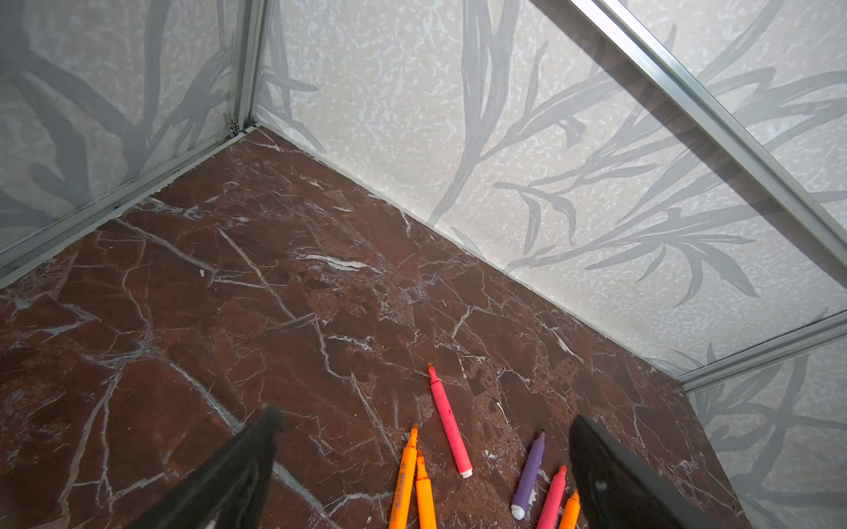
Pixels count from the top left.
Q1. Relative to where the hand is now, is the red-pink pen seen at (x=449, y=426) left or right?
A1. That's right.

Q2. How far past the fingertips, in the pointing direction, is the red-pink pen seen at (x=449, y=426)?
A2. 17.0 cm or so.

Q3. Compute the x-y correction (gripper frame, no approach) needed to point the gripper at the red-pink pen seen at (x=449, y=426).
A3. Shift 3.5 cm to the right and 22.9 cm down.

